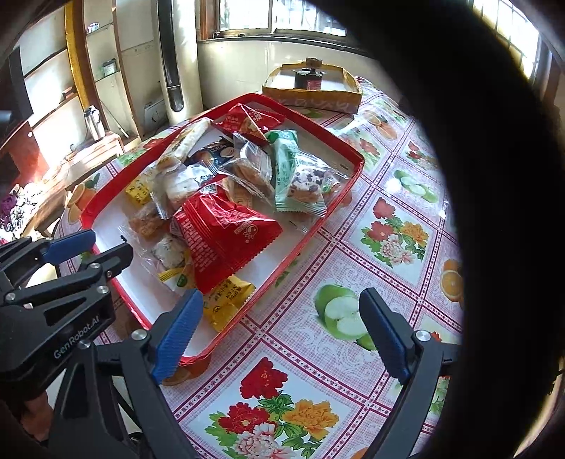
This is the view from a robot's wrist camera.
### How far away from the viewer does the big red packet sit? Use a full sentence.
From the lens, the big red packet is about 0.15 m away.

### At which pixel can you see the green packet, and how far away, in m?
<286, 166>, 0.23 m

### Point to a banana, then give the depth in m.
I can't find the banana in this picture.

### How far back from the lens is the yellow cardboard box? Use a full sentence.
The distance between the camera and the yellow cardboard box comes out to 0.33 m.

